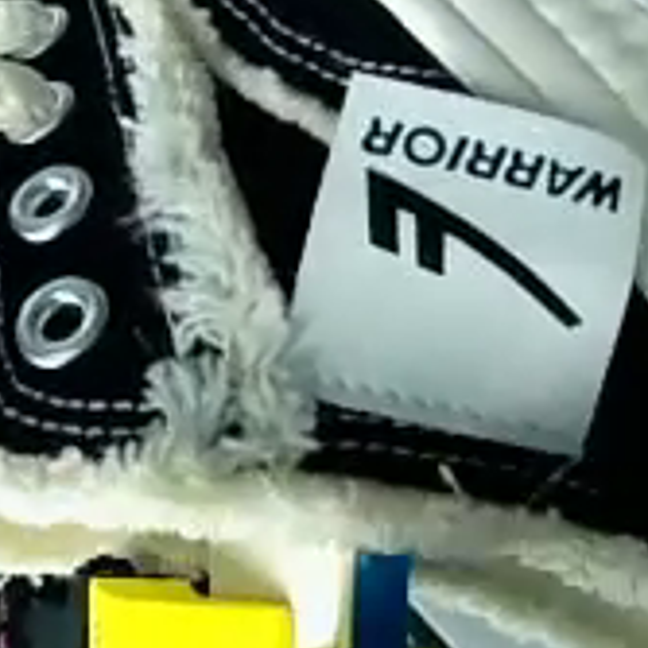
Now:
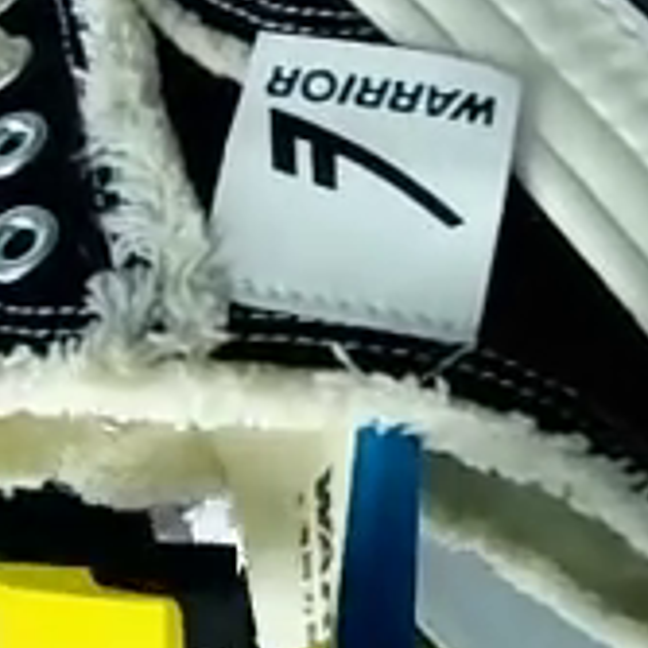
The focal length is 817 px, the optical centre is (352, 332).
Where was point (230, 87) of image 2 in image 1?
[308, 140]
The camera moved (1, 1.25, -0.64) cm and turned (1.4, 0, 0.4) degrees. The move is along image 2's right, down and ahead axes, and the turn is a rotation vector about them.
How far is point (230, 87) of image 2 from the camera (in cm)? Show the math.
Match in image 1: (308, 140)
Lens distortion: too large to triangulate
Depth by eye: about 10.2 cm
